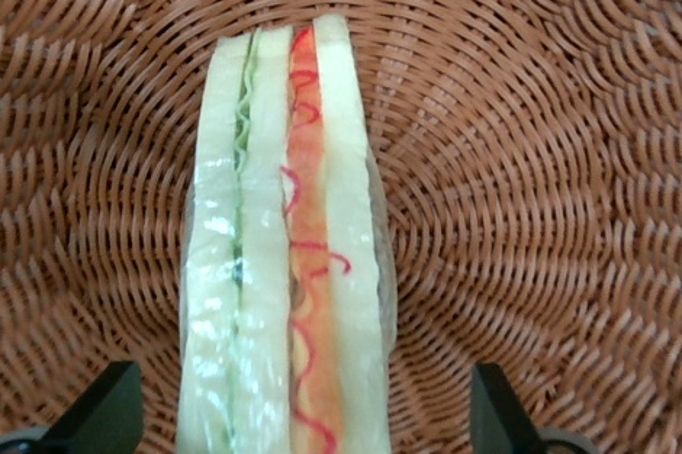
What planar nudge makes the fingers point straight at the basket located at [581, 168]?
Options: right by 0.10 meters / up by 0.05 meters | left by 0.10 meters / up by 0.05 meters | right by 0.10 meters / down by 0.05 meters | left by 0.10 meters / down by 0.05 meters

right by 0.10 meters / up by 0.05 meters

For the fingers to point straight at the sandwich located at [288, 287], how much horizontal and vertical travel is needed?
Options: left by 0.00 meters / up by 0.03 meters | left by 0.00 meters / down by 0.03 meters

left by 0.00 meters / up by 0.03 meters

What's the along-axis gap between the gripper tips and the basket located at [581, 168]?
Options: 0.07 meters | 0.01 meters | 0.03 meters | 0.02 meters

0.07 meters

